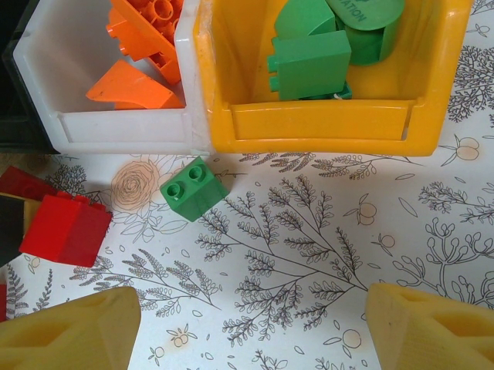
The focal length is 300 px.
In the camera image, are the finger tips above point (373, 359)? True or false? true
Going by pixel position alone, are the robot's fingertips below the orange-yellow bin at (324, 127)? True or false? true
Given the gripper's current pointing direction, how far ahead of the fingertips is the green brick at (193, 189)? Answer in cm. 9
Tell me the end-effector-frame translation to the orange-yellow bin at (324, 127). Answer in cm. 4 right, 3 up, 9 forward
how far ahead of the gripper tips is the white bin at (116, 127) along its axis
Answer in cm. 12
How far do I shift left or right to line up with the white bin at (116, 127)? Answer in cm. 9 left
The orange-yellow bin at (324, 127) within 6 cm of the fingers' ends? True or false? false
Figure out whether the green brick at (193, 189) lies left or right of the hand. left
